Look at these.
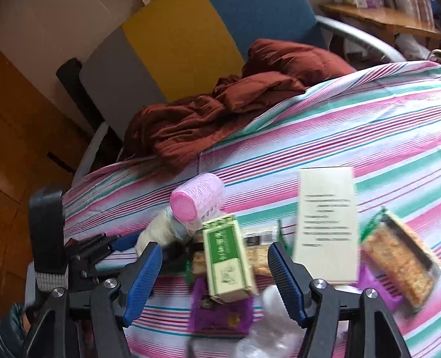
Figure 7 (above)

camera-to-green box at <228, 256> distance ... 141 mm.
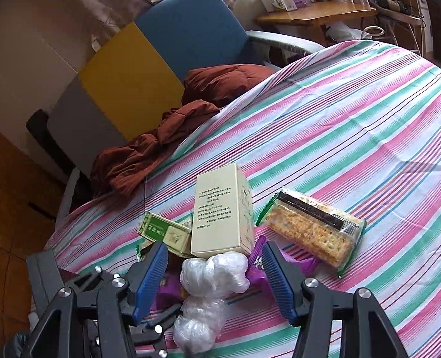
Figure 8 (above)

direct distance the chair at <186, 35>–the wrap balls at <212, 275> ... 871 mm.
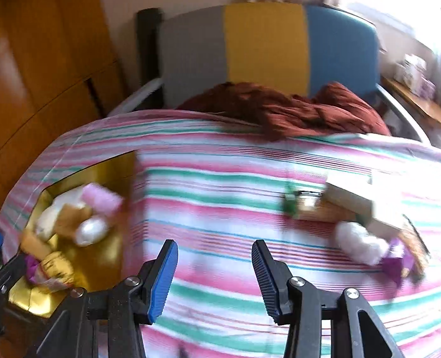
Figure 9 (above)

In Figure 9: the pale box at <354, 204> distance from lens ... 207 mm.
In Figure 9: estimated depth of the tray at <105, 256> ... 233 mm.
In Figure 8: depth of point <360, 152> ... 197 mm.
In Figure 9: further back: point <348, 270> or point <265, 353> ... Point <348, 270>.
